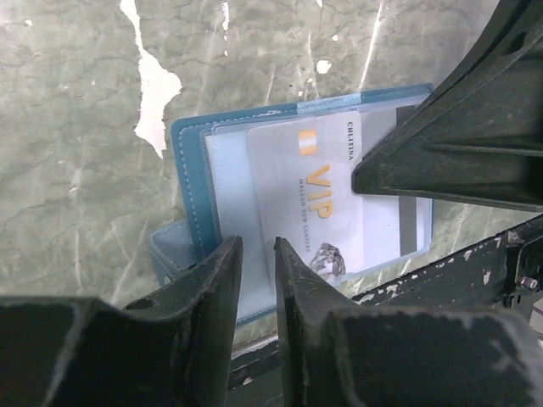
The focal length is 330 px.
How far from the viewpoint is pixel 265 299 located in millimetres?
171

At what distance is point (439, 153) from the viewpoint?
0.474ft

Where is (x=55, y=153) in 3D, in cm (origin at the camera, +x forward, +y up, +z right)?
(11.7, 1.9, -7.7)

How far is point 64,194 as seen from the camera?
4.77 inches

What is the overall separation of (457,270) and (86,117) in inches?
10.31

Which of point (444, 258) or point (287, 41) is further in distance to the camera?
point (444, 258)

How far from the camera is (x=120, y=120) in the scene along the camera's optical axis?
0.410 feet

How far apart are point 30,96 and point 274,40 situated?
9.8cm

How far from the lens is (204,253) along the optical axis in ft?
0.492

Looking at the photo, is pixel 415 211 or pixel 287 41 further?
pixel 415 211

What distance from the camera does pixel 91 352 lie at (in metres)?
0.034

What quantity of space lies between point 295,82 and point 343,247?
0.292ft

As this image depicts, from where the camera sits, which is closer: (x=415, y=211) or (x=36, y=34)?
(x=36, y=34)

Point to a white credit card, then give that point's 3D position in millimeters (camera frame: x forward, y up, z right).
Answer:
(322,195), at (167, 5, 26)

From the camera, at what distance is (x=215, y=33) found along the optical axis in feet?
0.442

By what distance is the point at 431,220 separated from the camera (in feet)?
0.708

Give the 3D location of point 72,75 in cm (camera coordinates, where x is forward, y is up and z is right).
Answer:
(11.5, 4.5, -6.9)

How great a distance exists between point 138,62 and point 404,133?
0.112 metres

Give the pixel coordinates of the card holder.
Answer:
[191,195]
